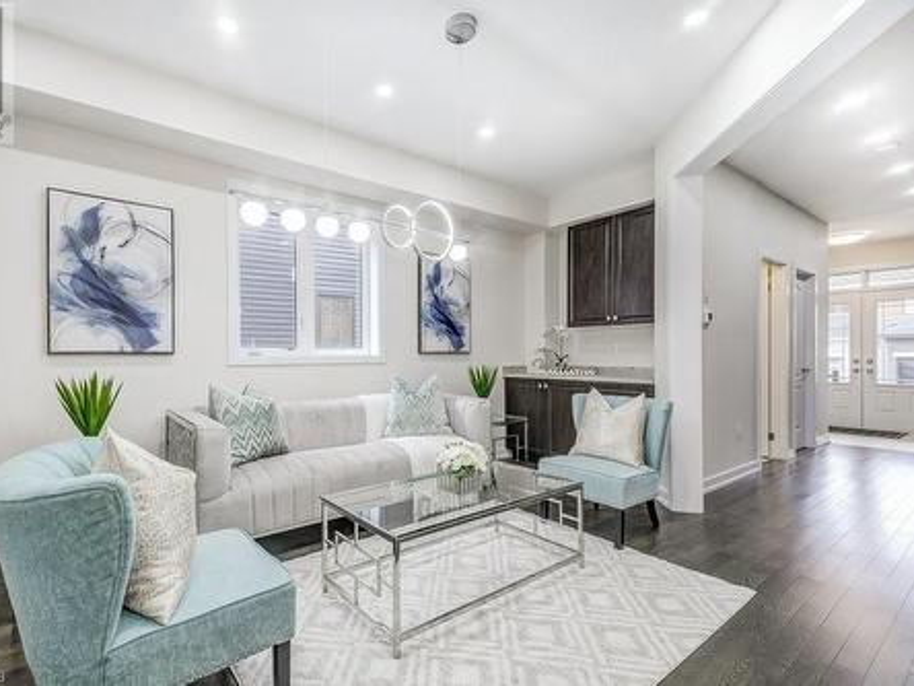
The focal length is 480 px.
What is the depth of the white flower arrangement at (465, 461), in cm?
272.3
